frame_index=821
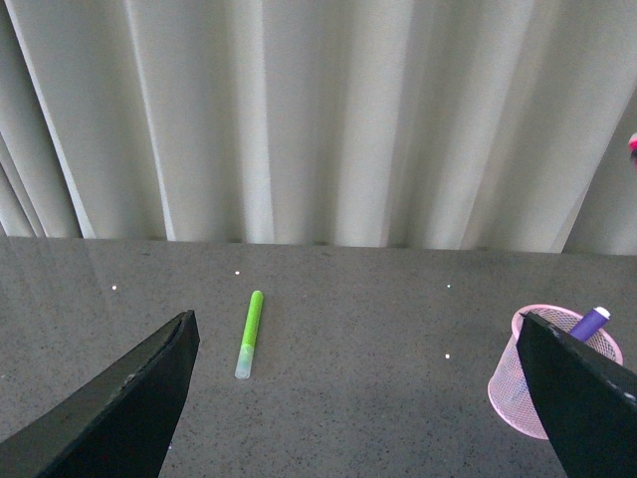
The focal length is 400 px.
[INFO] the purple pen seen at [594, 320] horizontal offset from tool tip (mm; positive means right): +219
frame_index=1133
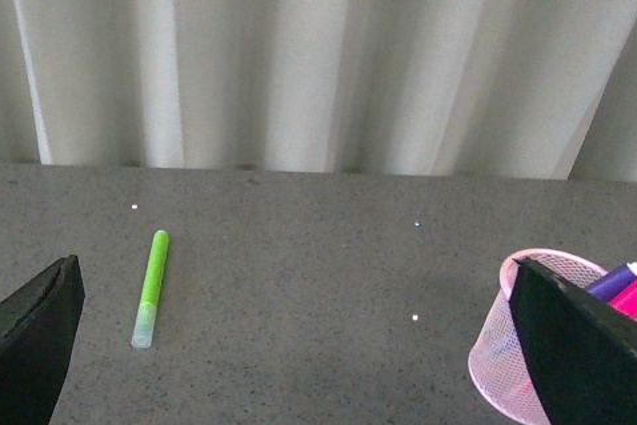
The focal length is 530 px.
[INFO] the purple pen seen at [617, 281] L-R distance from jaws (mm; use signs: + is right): +228
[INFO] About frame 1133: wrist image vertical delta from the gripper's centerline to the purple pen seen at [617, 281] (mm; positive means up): -160
